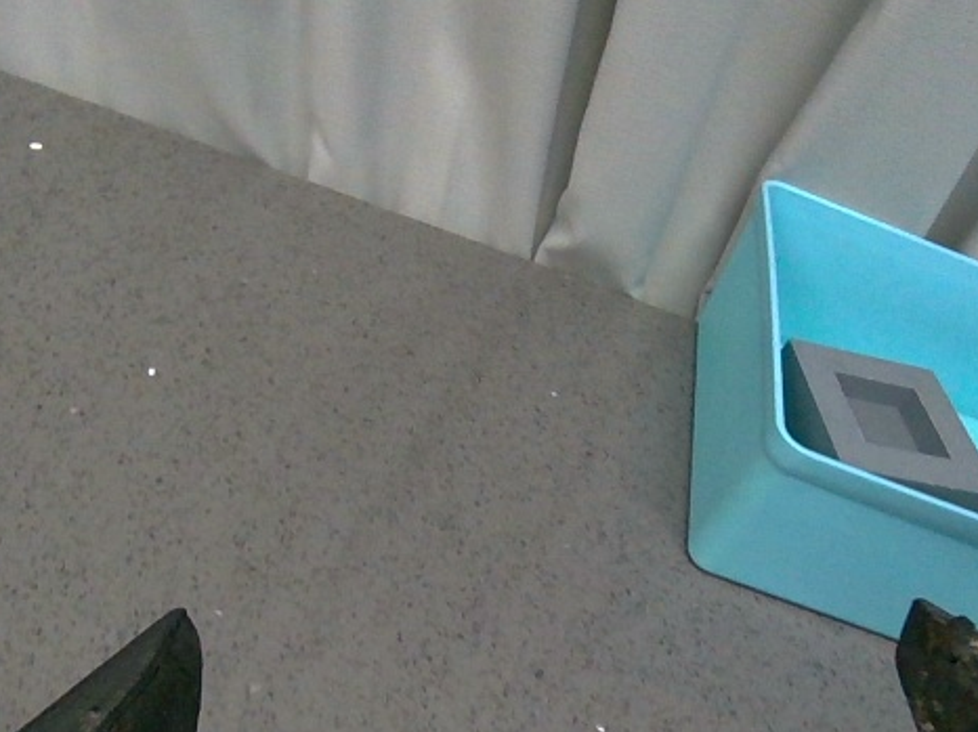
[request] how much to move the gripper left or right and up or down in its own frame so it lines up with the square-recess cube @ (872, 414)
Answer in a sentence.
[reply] The gripper should go 200 mm to the right and 118 mm down.
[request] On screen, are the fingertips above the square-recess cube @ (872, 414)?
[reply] No.
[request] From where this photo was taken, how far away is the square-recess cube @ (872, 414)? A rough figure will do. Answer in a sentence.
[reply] It's 428 mm away.
